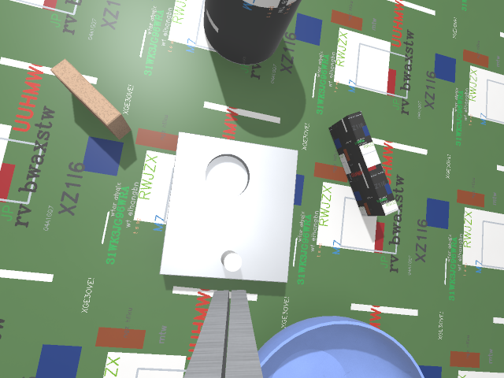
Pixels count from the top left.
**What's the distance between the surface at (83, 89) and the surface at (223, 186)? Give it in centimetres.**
12

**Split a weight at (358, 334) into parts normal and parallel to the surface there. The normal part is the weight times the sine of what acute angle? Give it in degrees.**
39

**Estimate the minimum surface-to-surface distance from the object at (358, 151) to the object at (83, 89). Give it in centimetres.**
18

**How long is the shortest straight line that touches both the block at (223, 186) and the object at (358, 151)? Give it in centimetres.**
5

